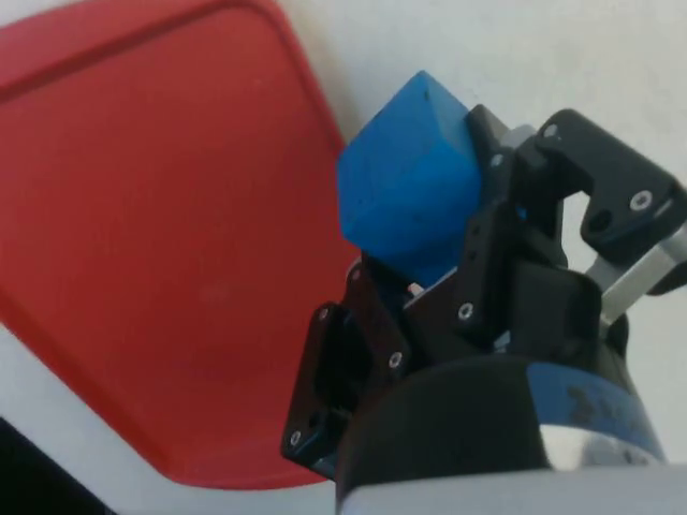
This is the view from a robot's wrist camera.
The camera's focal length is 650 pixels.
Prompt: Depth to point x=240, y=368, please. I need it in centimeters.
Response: 48.4 cm

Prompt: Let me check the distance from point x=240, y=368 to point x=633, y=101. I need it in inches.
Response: 12.3 in

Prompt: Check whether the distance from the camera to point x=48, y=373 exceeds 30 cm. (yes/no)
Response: yes

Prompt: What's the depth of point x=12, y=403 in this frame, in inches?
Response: 20.2 in

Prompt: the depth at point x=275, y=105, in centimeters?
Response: 34.7 cm

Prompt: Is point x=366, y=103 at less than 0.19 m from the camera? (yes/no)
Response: no

